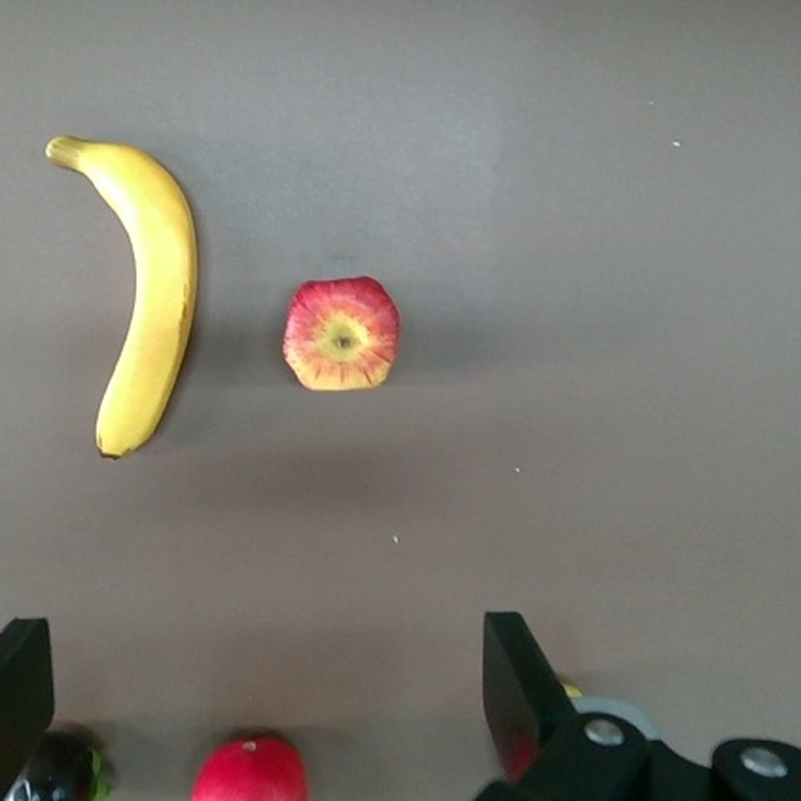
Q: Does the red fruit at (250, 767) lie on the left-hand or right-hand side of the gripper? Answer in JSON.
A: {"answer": "left"}
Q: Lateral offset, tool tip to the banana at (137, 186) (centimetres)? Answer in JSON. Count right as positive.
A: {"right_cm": -9.1}
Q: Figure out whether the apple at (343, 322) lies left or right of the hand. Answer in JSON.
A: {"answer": "right"}
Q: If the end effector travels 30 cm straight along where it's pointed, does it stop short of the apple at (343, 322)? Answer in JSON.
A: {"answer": false}
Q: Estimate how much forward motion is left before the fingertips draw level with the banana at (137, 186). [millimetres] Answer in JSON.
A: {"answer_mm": 258}
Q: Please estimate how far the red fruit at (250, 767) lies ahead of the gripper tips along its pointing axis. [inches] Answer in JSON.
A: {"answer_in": 10.5}
